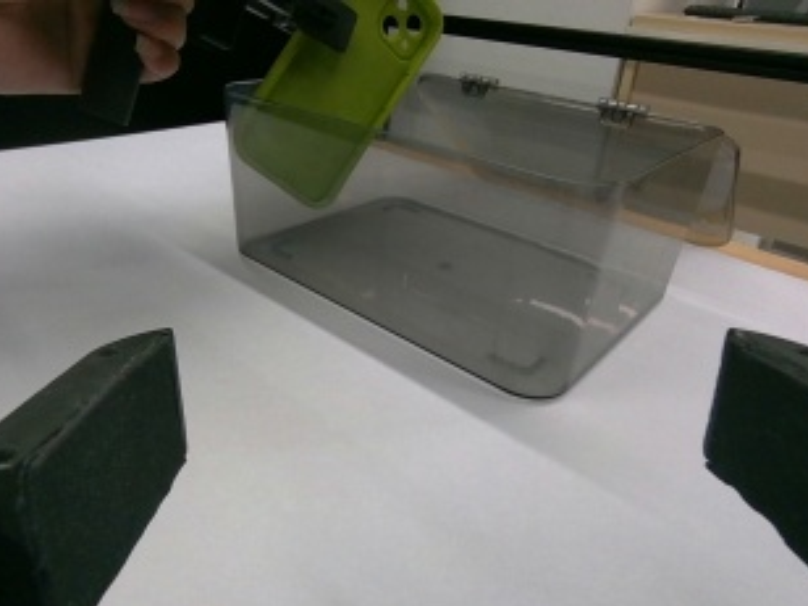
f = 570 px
width of the box at 507,216?
A. 0.084m
B. 0.145m
C. 0.049m
D. 0.249m
D.
How far away does the lime-green phone case at 329,93 sit from the point where this was shot?
A. 0.346m
B. 0.211m
A.
